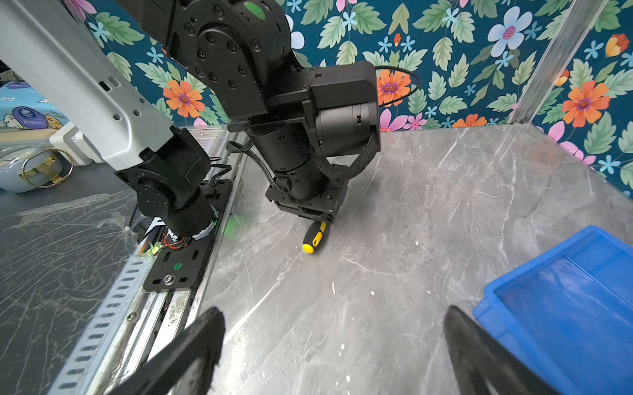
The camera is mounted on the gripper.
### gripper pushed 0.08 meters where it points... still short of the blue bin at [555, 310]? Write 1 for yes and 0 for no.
1

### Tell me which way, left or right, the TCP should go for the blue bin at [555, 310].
Right, that's it.

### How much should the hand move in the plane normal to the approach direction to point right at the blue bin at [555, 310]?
Move 0.281 meters right and 0.160 meters down.

